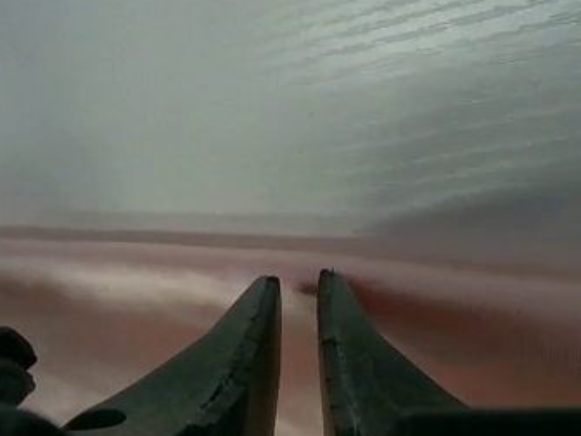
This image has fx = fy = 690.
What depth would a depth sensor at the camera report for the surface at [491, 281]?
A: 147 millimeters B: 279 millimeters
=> A
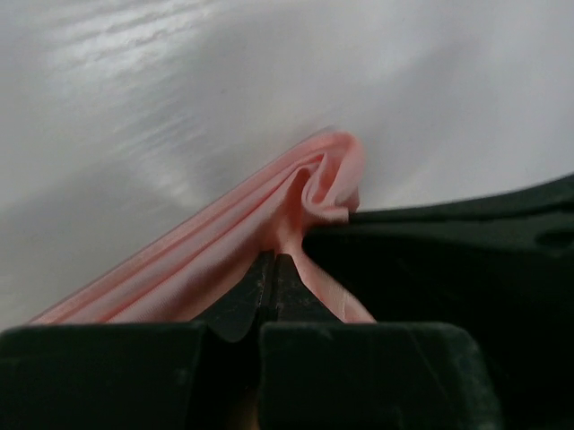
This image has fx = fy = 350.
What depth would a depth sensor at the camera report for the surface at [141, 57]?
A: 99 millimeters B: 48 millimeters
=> A
